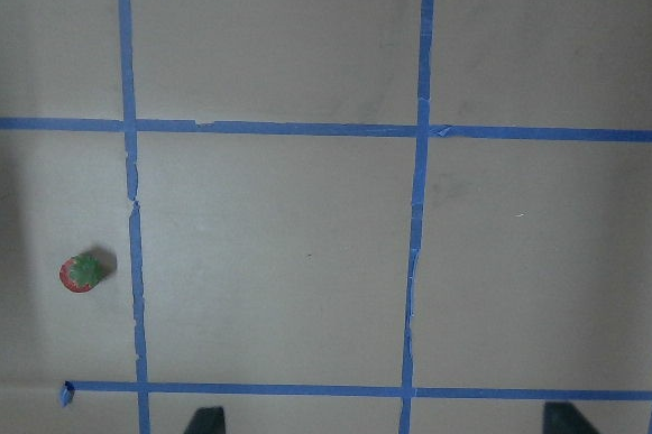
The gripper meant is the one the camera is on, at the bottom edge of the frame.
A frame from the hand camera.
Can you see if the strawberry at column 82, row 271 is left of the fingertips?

yes

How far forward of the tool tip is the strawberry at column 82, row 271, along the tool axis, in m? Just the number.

0.268

